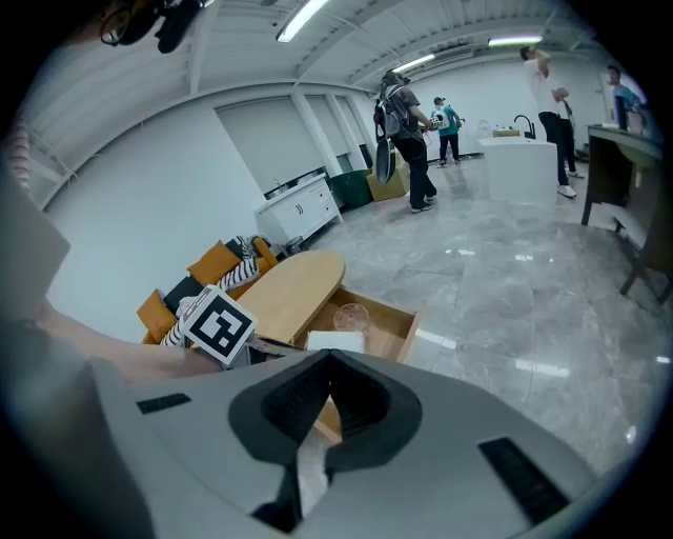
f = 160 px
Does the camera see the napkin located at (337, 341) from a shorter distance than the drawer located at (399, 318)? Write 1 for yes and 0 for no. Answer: 1
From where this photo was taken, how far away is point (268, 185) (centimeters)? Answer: 220.9 centimeters
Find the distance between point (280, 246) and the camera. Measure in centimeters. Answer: 234.4 centimeters
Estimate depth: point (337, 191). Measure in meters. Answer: 2.674 meters
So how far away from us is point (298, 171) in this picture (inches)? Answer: 98.8 inches
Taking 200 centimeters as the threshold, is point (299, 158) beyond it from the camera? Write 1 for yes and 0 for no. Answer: 1
